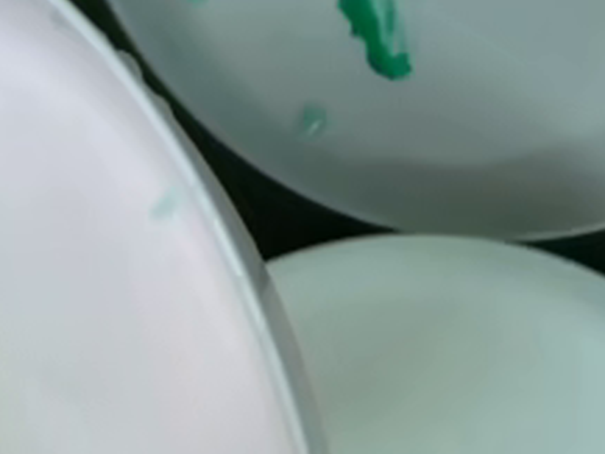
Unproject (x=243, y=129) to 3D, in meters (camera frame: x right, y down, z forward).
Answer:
(-0.013, -0.022, 0.202)

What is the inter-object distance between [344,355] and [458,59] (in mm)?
74

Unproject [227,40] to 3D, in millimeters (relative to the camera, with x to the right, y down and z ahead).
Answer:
(-17, -42, 205)

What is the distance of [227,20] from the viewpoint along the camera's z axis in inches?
8.08

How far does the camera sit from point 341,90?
21.0 centimetres

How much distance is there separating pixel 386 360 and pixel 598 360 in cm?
5.0

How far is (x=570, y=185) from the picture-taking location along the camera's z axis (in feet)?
0.676

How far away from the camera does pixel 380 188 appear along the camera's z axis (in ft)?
0.680

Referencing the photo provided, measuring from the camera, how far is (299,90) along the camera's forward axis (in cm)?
20.9

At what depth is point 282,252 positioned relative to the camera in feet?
0.725

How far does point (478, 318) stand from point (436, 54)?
6.2 centimetres

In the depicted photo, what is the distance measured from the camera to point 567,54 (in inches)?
8.12

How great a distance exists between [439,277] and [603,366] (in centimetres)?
4.6

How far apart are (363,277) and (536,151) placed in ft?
0.165

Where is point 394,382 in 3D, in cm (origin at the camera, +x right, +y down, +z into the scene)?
(2.3, 3.8, 22.0)

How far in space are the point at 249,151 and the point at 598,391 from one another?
0.329 ft

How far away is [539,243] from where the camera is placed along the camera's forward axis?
0.218m

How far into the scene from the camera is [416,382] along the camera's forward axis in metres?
0.220
